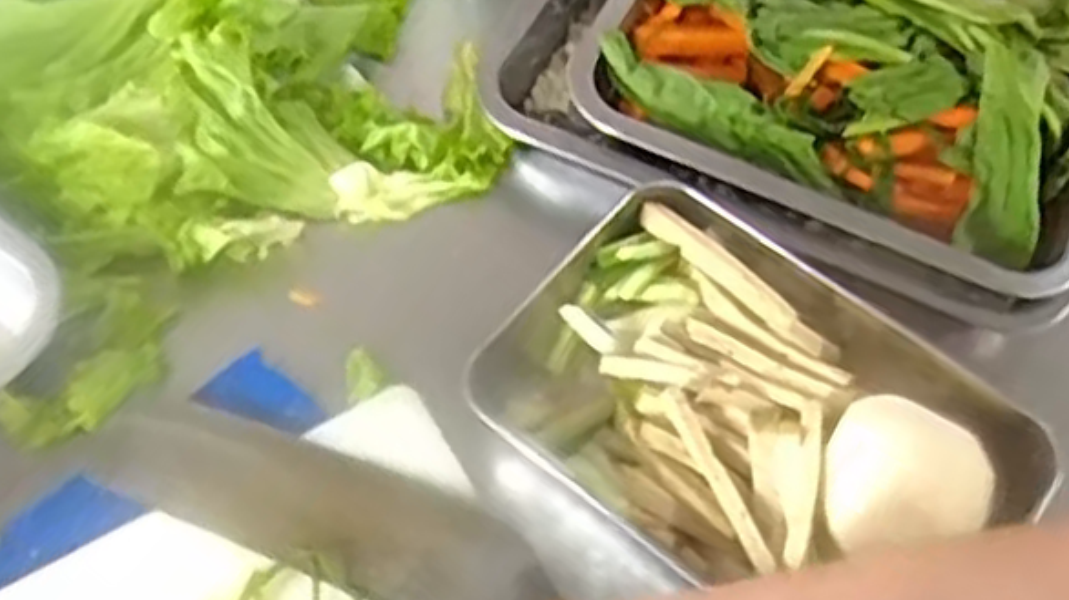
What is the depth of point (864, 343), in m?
0.467
